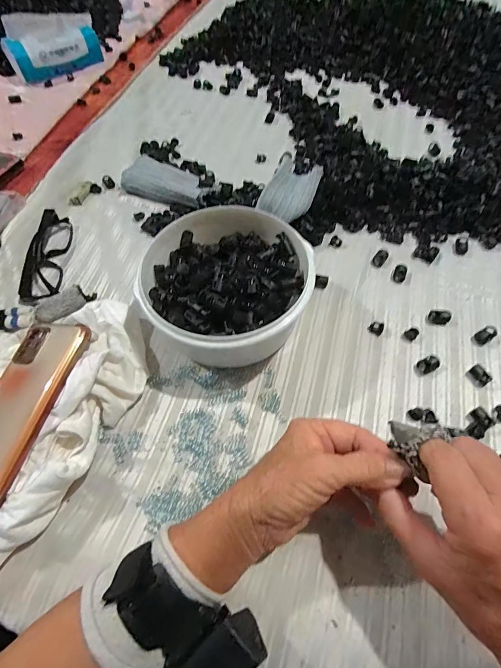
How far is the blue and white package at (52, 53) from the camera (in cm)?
66.8
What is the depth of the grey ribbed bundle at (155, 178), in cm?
47.8
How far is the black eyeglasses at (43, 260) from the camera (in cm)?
42.3
